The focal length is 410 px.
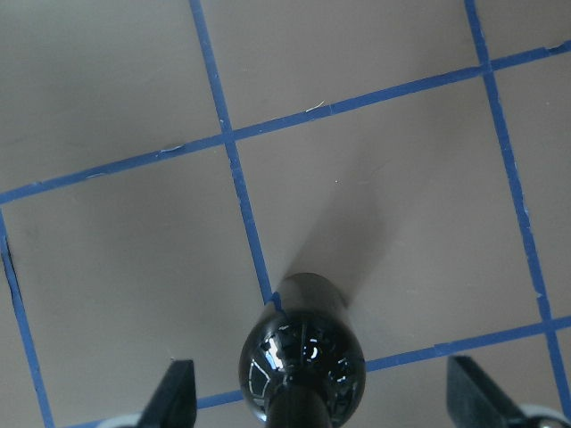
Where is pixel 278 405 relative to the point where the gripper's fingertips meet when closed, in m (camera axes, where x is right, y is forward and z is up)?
(-0.016, 0.027, -0.028)

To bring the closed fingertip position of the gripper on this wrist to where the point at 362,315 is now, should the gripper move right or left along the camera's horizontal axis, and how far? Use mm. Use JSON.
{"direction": "right", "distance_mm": 55}

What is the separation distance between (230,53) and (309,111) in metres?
0.091

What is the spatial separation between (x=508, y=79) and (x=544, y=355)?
25.0cm

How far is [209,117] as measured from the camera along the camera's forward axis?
38.5 cm

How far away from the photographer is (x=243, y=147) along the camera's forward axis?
0.383m

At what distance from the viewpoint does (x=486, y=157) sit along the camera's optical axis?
0.369 m

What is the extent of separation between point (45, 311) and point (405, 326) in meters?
0.343

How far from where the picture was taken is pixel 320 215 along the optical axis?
380 mm

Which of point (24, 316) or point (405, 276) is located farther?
point (24, 316)

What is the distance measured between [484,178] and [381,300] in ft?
0.471

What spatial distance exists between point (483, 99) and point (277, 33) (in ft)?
0.640

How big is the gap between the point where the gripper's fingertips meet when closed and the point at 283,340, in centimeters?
6.5

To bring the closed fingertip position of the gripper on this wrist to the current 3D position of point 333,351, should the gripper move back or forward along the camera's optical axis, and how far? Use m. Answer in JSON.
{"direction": "forward", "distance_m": 0.060}

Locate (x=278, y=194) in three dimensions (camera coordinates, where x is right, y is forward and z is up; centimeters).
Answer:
(-1.1, 38.2, 1.5)

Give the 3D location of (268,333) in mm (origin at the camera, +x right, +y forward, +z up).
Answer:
(-13, 229, -68)

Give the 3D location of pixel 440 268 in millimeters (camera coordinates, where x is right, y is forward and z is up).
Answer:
(135, 373, -52)

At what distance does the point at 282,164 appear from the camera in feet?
1.251

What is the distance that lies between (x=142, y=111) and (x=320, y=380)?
0.982 ft

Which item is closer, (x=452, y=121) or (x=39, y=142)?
(x=452, y=121)

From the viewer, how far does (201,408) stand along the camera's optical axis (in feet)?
1.281

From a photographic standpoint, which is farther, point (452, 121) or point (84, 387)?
point (84, 387)

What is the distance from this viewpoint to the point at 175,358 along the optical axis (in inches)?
15.41

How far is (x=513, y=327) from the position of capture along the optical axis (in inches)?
14.57

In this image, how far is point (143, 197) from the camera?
39.1cm
